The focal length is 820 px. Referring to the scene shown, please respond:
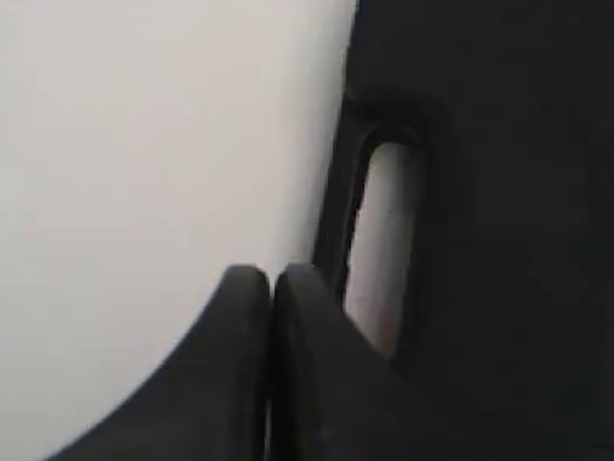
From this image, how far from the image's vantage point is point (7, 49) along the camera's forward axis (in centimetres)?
41.0

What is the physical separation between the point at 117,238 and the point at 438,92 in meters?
0.16

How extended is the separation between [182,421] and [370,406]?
1.8cm

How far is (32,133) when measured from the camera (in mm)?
395

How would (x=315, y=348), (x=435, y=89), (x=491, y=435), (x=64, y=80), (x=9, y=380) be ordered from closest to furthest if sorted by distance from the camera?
(x=315, y=348), (x=491, y=435), (x=435, y=89), (x=9, y=380), (x=64, y=80)

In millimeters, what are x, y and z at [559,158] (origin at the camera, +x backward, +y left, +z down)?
(-298, -90, -26)

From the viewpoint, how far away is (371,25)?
32.4 centimetres

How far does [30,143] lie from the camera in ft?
1.29

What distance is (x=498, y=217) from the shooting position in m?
0.30

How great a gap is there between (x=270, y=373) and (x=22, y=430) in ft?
0.94

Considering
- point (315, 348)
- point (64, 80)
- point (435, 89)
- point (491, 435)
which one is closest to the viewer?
point (315, 348)

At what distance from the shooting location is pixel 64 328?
367 mm

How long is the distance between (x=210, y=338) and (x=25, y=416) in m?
0.30

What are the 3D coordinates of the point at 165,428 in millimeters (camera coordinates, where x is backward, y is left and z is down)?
(-75, 13, 17)

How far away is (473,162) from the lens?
304 millimetres

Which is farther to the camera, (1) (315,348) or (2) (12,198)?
(2) (12,198)

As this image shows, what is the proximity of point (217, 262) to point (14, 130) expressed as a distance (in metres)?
0.13

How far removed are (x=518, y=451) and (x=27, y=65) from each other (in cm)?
28.9

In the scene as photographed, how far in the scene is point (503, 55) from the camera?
0.31 meters

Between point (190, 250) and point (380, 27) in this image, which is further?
point (190, 250)

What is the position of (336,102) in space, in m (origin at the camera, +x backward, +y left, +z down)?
(-0.370, -0.014, -0.058)

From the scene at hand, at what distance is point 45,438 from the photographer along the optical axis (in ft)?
1.17

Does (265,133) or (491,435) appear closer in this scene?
(491,435)
